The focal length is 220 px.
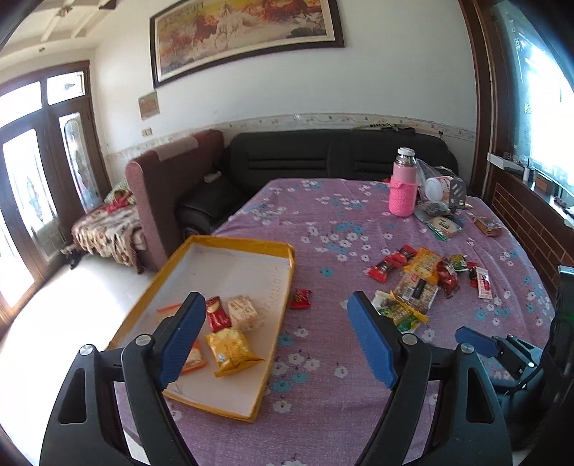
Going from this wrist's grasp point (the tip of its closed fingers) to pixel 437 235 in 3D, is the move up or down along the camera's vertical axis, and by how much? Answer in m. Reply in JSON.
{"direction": "up", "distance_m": 0.035}

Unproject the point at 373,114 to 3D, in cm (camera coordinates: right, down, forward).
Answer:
(78.0, -96.7, 146.0)

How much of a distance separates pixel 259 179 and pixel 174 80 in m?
1.445

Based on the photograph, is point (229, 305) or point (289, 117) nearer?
point (229, 305)

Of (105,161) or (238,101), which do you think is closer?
(238,101)

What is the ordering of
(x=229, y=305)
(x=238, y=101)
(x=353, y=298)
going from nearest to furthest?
(x=353, y=298), (x=229, y=305), (x=238, y=101)

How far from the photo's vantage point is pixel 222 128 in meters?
1.855

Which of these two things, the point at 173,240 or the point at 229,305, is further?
the point at 173,240

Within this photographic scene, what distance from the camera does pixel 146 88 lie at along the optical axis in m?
1.755

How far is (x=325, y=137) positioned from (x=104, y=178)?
302.4cm

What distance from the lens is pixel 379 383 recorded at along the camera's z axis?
0.213m

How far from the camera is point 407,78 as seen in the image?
1196 mm

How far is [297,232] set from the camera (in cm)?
51.2

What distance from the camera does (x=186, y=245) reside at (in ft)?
1.443

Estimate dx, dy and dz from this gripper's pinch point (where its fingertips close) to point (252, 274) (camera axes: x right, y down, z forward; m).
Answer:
(-0.044, 0.038, 0.282)

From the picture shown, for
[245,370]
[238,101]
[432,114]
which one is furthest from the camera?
[238,101]

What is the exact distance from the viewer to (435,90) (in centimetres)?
115.2

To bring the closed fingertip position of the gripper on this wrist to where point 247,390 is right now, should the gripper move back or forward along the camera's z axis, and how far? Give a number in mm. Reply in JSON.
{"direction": "forward", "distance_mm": 94}

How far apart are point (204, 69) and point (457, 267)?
7.456 feet

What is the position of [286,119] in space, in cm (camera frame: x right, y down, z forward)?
(8.6, -96.9, 167.1)

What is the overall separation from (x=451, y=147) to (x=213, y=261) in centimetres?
204.0

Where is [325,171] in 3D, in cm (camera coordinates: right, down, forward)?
(35.3, -46.2, 152.6)

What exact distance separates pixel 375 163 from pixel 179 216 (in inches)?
56.56

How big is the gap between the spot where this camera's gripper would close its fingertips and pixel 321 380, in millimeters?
189

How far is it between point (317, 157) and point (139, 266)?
1644mm

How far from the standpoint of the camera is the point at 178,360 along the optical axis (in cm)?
7.5

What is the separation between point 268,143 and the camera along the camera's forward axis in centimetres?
161.6
